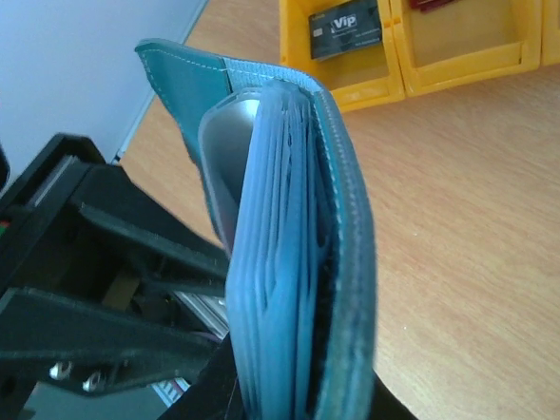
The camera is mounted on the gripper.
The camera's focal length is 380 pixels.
[request] Along the viewing direction, how far away is the point at x=100, y=211?
[reply] 13.2 cm
[request] Farther one, the holder at x=343, y=263 or the dark grey VIP card at x=344, y=26?
[reply] the dark grey VIP card
[request] What distance is the point at x=407, y=50 from the camera at?
[reply] 35.3 cm
[request] Next, the distance between the holder at x=343, y=263 and the dark grey VIP card at x=344, y=26.
[reply] 43.4 cm
